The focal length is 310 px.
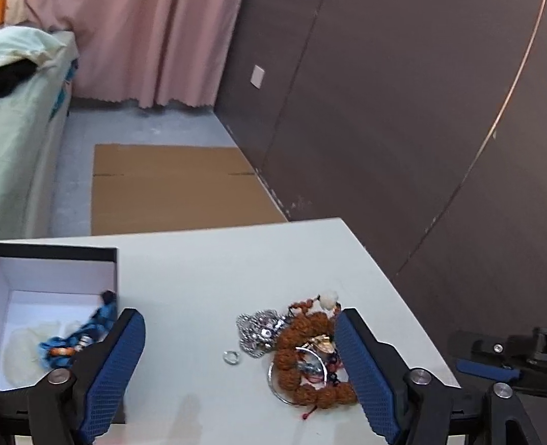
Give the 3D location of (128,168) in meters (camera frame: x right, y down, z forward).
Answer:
(-0.549, -0.208, 1.092)

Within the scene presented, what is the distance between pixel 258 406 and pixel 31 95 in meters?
0.70

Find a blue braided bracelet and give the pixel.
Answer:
(80, 334)

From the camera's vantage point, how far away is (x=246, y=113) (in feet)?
4.55

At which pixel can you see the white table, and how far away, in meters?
(215, 272), 0.297 meters

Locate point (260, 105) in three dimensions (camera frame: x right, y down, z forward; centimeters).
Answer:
(-4.8, -49.9, 128.1)

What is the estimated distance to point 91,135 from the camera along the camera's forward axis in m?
1.19

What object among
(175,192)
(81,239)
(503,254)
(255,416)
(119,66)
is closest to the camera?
(255,416)

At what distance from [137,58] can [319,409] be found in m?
1.57

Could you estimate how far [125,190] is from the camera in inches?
39.26

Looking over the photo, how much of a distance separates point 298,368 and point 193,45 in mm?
1551

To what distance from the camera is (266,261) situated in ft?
1.08

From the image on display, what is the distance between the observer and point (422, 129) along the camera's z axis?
666 mm

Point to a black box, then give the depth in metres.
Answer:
(42,308), 0.195 metres

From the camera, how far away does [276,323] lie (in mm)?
266

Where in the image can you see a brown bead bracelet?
[304, 346]

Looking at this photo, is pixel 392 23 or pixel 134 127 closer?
pixel 392 23

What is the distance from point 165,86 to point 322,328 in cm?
152.5

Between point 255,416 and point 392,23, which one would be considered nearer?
point 255,416

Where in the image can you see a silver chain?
(258, 329)

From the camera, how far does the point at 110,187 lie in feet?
3.21

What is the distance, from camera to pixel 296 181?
3.636ft

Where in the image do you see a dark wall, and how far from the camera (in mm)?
(414,104), 675 mm
